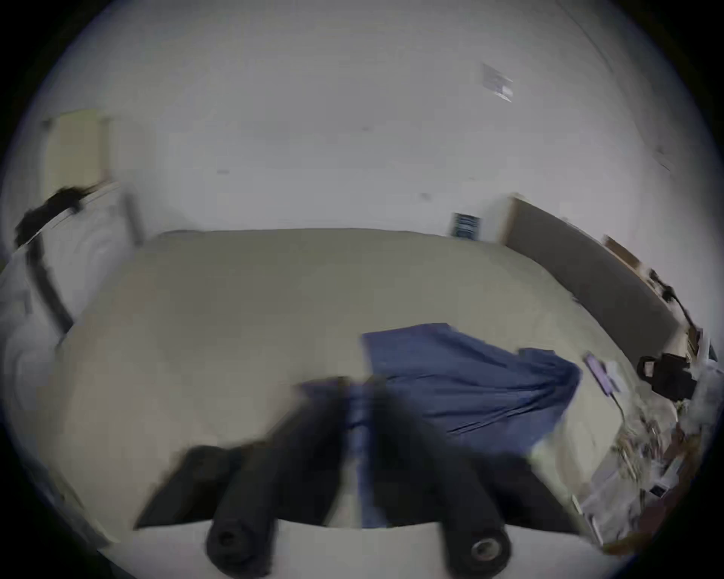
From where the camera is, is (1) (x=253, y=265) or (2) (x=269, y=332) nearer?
(2) (x=269, y=332)

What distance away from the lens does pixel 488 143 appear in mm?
843

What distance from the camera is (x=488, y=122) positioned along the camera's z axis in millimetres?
769

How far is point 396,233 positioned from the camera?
95.1 cm

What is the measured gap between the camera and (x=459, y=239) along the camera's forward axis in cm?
100.3

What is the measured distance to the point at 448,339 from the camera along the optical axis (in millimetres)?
444

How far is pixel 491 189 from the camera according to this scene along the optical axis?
1.003 m

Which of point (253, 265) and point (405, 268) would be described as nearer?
point (253, 265)

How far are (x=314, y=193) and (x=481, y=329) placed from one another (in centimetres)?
85.9

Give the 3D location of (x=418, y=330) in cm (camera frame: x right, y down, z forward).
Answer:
(12.4, 8.9, 45.8)

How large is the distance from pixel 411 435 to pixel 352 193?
1.006 metres

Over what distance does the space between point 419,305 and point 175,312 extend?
0.620 m

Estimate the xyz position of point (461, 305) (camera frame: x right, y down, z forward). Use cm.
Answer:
(27.4, 4.2, 55.2)

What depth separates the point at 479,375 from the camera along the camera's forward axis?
1.195 ft

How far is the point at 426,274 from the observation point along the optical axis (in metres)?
0.664

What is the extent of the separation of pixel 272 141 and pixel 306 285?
2.268 ft

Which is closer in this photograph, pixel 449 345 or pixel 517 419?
pixel 517 419

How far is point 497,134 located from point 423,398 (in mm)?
1310

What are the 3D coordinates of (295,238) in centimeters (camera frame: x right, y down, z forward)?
(-26.4, -20.4, 79.9)

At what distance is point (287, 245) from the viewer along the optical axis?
0.734 meters

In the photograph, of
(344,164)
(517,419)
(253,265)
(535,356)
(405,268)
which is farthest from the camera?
(344,164)

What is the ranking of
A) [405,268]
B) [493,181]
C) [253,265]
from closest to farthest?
1. [253,265]
2. [405,268]
3. [493,181]

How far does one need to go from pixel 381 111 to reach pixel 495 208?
857mm
